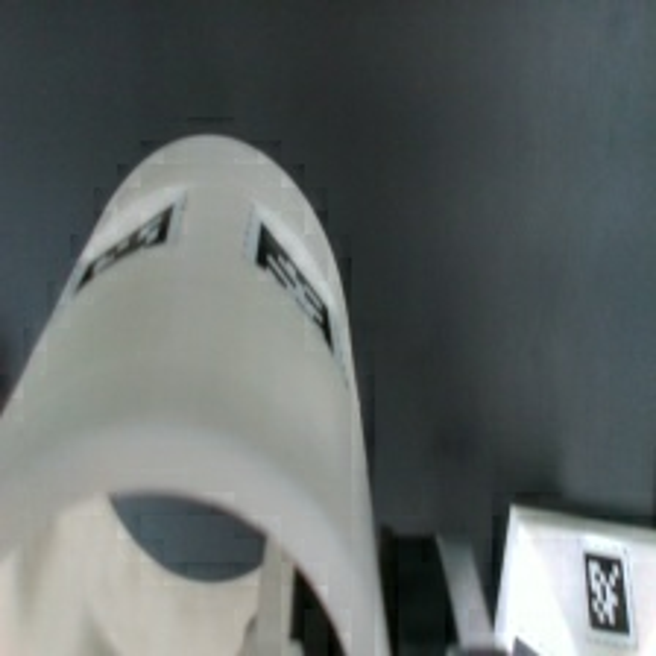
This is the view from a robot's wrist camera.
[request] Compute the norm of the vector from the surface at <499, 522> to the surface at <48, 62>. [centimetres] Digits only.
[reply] 23.9
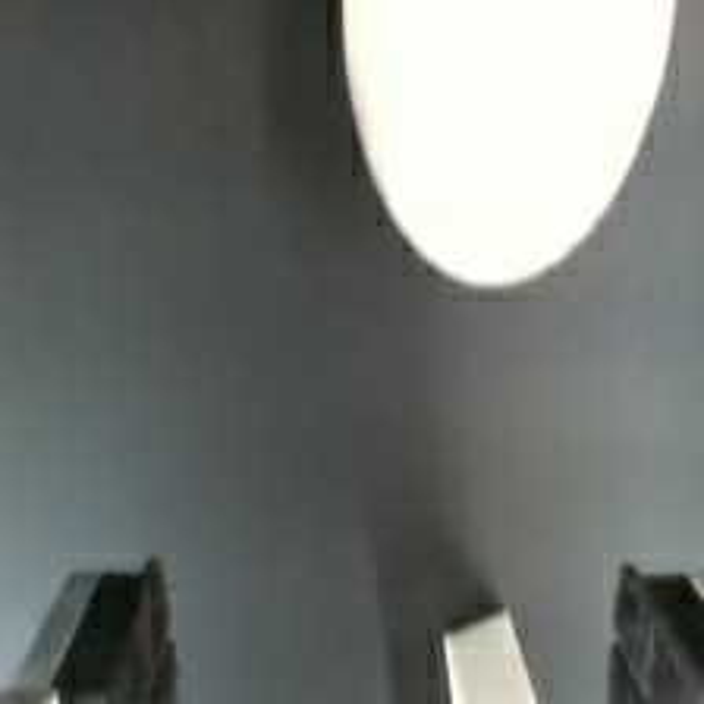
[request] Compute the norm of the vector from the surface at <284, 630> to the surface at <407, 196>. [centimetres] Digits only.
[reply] 9.6
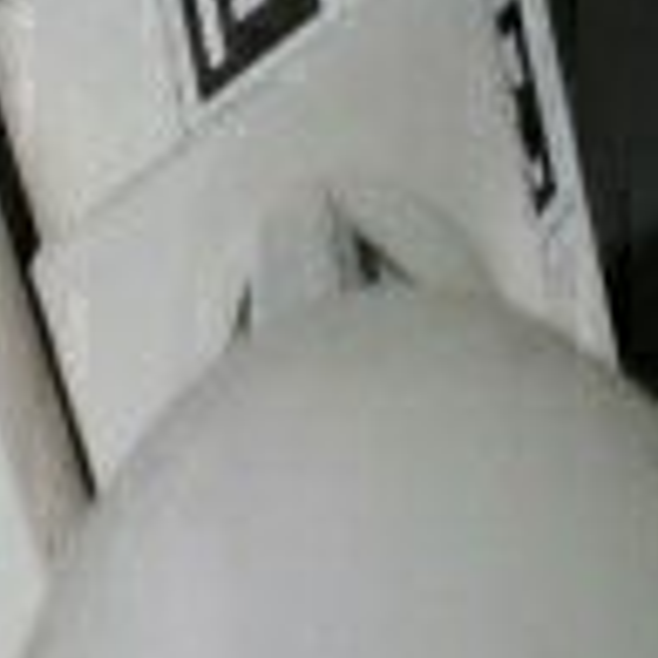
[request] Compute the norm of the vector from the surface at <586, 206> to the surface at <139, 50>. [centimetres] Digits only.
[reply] 8.0
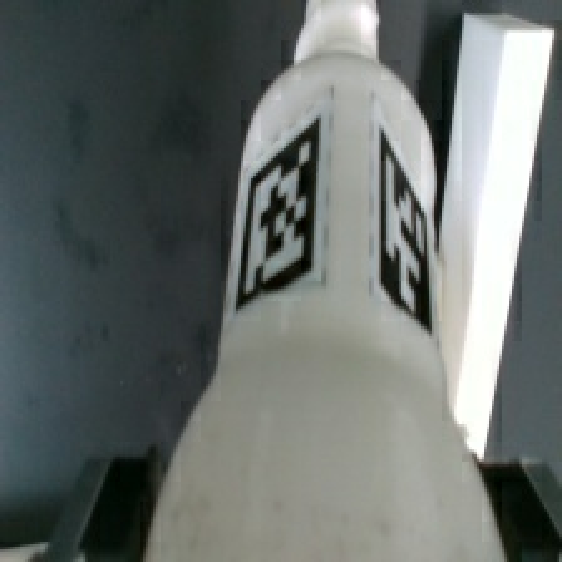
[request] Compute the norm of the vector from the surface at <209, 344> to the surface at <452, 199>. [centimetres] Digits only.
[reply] 12.5
